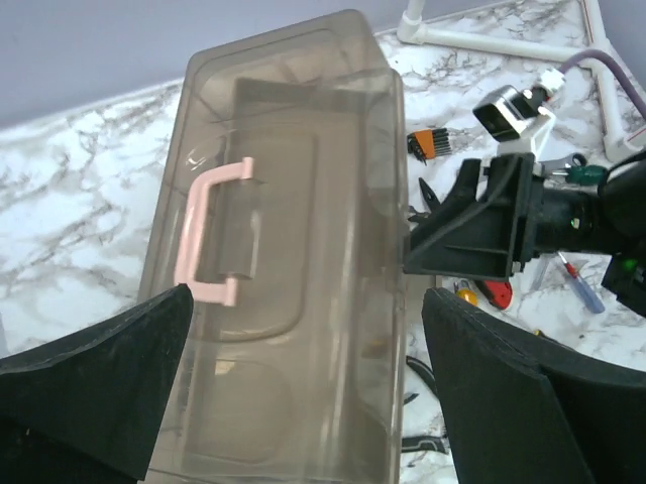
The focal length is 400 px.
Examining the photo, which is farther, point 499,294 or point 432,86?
point 432,86

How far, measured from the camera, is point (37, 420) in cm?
6.8

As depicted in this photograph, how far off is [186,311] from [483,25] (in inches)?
31.99

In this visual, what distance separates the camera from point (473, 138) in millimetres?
656

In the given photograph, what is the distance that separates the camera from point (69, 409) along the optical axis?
0.08m

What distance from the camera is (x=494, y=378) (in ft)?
0.29

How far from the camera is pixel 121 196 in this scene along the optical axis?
1.859ft

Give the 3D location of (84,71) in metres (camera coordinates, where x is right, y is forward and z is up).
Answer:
(-0.342, 0.554, 0.249)

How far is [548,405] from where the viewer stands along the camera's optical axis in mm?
67

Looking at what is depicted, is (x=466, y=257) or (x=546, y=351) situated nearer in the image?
(x=546, y=351)

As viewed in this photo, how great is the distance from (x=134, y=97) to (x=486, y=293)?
2.014 feet

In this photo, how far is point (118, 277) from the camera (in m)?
0.53

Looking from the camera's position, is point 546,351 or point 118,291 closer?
point 546,351

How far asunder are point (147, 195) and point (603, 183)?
0.55m

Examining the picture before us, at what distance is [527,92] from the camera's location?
1.024ft

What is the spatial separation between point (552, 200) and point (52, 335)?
585mm

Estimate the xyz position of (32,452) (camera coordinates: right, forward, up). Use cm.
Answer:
(-5.0, 6.7, -3.5)

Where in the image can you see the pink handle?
(192,232)
